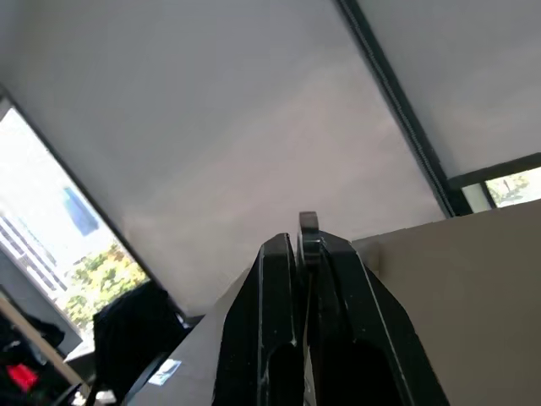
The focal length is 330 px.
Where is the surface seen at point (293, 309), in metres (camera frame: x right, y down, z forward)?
(0.006, 0.021, 0.065)

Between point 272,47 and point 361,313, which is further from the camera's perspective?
point 272,47

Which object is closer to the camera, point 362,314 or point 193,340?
point 362,314

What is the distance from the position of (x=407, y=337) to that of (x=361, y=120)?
2.609ft

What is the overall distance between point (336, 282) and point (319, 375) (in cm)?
1.9

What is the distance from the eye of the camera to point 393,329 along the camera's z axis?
0.205ft

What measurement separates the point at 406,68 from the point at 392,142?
17.0 cm

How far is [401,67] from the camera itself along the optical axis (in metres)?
0.690

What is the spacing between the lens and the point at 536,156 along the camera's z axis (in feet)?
2.005

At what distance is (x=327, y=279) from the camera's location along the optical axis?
0.074 meters

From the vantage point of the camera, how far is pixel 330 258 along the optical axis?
79mm

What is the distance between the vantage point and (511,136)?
0.633 meters

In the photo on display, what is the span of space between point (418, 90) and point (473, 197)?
0.273 meters

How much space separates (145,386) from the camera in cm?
72.3

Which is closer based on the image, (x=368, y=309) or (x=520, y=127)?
(x=368, y=309)

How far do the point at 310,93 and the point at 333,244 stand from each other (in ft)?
2.610

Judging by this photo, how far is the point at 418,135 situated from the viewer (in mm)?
731

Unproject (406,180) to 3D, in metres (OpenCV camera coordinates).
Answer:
(0.344, -0.055, 0.812)

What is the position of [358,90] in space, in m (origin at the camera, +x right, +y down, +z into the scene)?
(0.215, -0.260, 0.765)

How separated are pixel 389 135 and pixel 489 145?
0.205 m

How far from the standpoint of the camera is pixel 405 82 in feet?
2.303
